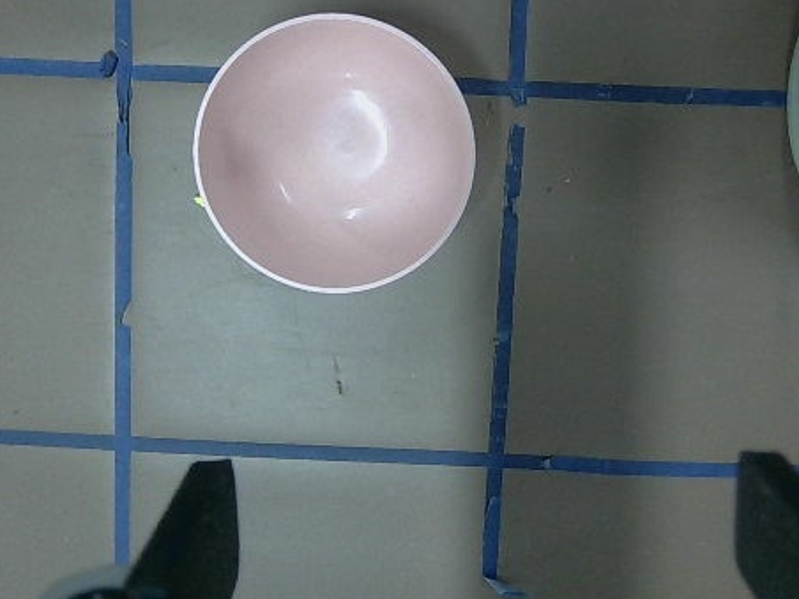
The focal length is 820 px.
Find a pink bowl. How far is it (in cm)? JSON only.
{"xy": [334, 145], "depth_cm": 49.5}
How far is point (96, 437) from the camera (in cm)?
52.8
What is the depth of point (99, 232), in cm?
51.0
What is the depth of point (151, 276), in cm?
51.4
